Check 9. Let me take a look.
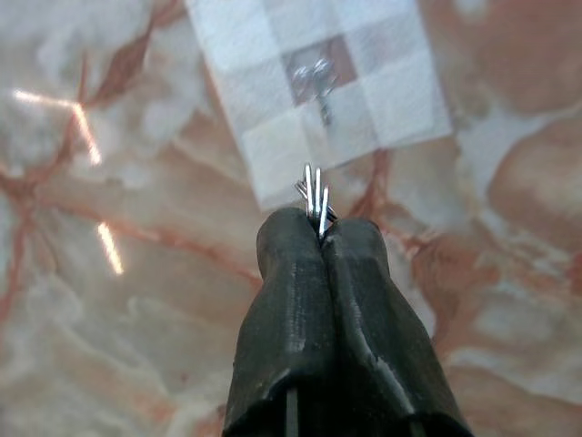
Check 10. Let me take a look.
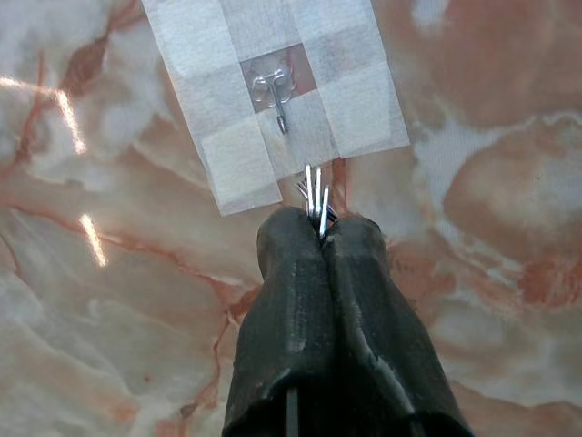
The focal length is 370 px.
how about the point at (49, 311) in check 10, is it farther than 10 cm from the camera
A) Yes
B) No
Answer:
A) Yes
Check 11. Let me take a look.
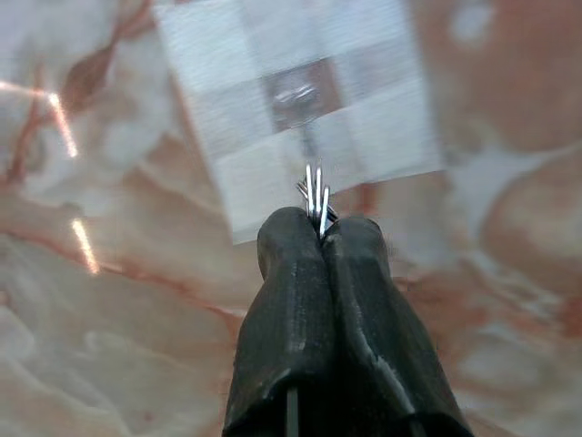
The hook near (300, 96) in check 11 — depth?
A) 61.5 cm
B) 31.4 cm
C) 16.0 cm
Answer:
C) 16.0 cm
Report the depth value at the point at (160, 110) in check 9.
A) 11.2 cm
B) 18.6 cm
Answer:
B) 18.6 cm
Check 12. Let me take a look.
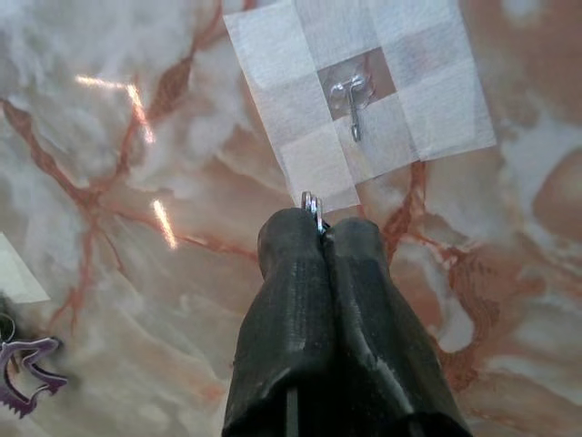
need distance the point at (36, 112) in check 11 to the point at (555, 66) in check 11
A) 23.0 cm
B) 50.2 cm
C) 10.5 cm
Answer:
A) 23.0 cm
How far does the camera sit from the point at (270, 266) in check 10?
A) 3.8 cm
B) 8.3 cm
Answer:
B) 8.3 cm
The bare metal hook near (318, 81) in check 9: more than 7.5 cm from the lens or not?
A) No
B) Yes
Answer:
B) Yes
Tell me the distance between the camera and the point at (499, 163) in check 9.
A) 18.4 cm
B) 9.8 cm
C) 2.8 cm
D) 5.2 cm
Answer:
A) 18.4 cm
